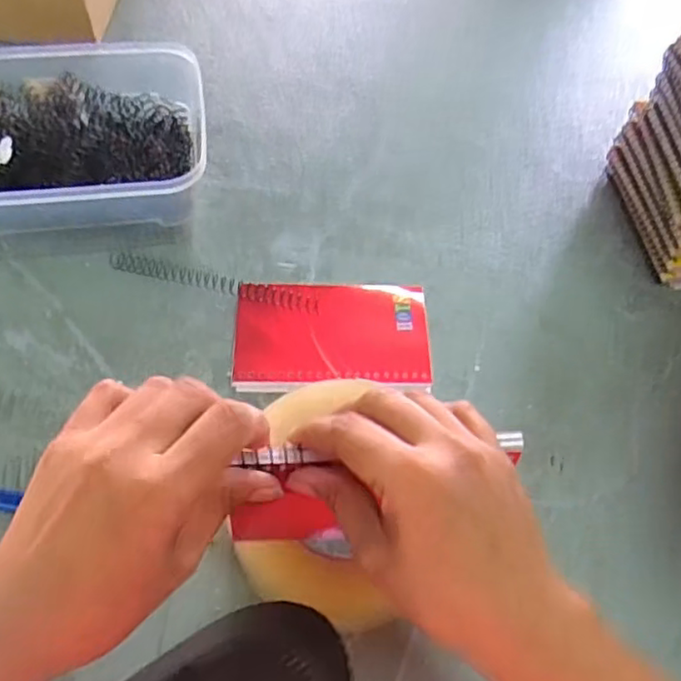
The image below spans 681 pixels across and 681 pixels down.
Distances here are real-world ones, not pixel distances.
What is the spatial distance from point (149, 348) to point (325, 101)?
295 millimetres

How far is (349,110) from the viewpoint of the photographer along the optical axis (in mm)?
605

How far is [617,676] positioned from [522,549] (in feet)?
0.182

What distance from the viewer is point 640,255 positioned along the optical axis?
529 mm

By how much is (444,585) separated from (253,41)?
581mm

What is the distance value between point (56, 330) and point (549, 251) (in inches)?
14.72

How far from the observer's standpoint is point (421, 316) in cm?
47.0

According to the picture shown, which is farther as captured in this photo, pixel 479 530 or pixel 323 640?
pixel 323 640

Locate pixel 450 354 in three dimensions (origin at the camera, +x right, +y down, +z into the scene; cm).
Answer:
(7.7, 1.0, 46.5)

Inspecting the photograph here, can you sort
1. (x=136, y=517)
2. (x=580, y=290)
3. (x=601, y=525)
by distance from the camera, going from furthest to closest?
1. (x=580, y=290)
2. (x=601, y=525)
3. (x=136, y=517)

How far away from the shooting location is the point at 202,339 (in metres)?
0.462

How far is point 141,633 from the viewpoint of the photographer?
1.180 ft

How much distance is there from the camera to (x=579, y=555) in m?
0.393

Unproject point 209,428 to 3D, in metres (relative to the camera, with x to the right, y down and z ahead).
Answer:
(-0.047, 0.032, 0.239)

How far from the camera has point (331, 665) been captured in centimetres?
31.0

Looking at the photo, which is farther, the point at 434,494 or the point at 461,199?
the point at 461,199

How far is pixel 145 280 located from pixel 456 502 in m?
0.331

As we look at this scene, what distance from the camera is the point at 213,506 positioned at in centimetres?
26.4

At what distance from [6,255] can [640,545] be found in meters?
0.473

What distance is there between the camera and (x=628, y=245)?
0.536 m

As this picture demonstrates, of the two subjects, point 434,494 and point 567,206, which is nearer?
point 434,494

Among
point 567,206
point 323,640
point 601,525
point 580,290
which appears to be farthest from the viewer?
point 567,206

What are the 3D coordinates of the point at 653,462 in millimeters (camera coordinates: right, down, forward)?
(202, 79, 429)
